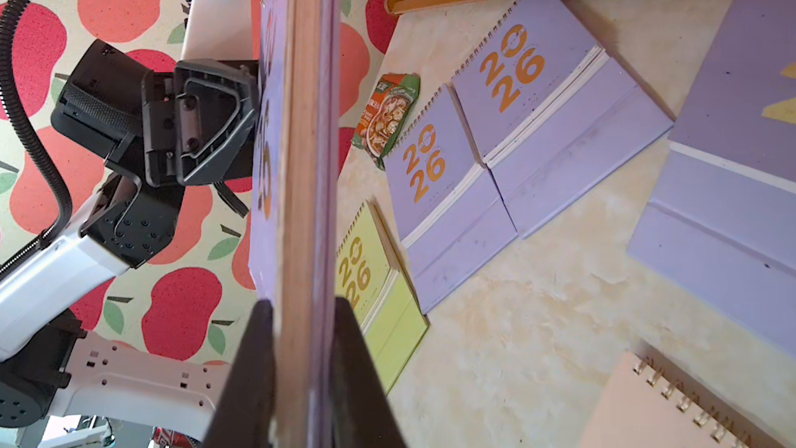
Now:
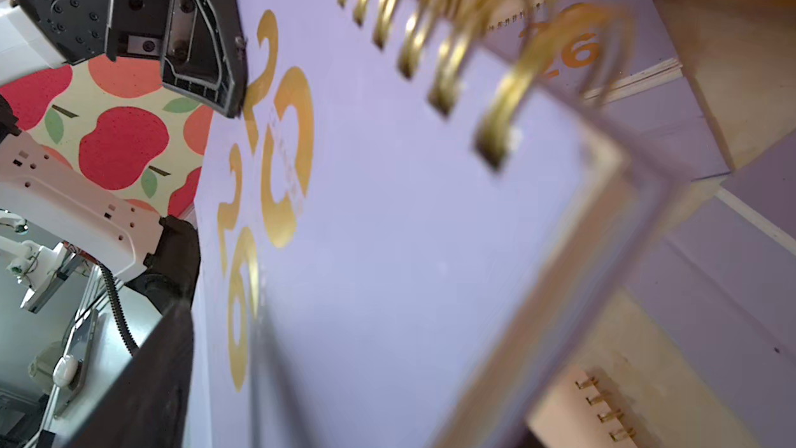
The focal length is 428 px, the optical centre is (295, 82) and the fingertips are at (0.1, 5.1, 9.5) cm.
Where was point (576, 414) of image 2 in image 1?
[645, 401]
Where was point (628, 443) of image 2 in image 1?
[694, 409]
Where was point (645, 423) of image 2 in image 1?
[703, 383]
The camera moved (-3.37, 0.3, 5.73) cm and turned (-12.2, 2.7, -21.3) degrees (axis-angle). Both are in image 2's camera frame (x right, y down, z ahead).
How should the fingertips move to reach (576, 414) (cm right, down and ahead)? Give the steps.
In image 1: (645, 401)
Lens distortion: small, but non-square pixels can throw off triangulation
Depth by eye ~ 24.9 cm
Right of the camera ~ 16.3 cm
Down from the camera ~ 18.0 cm
Offset = (right, down, depth) - fingertips = (16.3, 18.0, 24.9) - (0.1, 5.1, 9.5) = (16.2, 12.9, 15.4) cm
If I closed now, would that point be between the fingertips? no
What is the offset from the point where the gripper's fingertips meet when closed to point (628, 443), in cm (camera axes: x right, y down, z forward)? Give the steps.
In image 1: (694, 409)
Lens distortion: small, but non-square pixels can throw off triangulation
Depth by eye ~ 22.9 cm
Right of the camera ~ 17.8 cm
Down from the camera ~ 18.0 cm
Offset = (right, down, depth) - fingertips = (17.8, 18.0, 22.9) - (0.1, 5.1, 9.5) = (17.7, 12.9, 13.4) cm
If I closed now, would that point be between the fingertips? no
